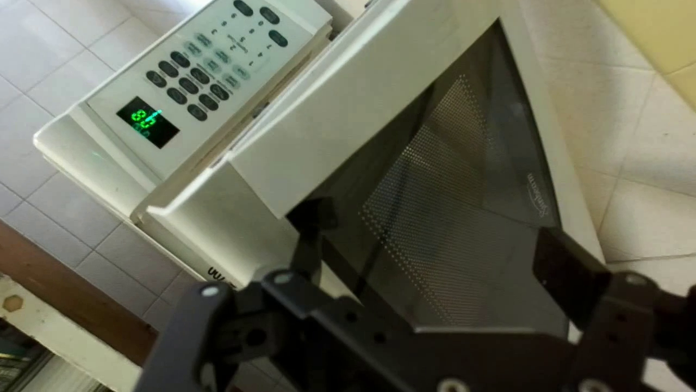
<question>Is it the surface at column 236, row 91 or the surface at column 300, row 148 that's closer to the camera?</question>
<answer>The nearer one is the surface at column 300, row 148.</answer>
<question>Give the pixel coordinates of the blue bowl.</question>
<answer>There isn't a blue bowl in this view.</answer>
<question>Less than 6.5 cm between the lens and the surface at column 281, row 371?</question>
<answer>no</answer>
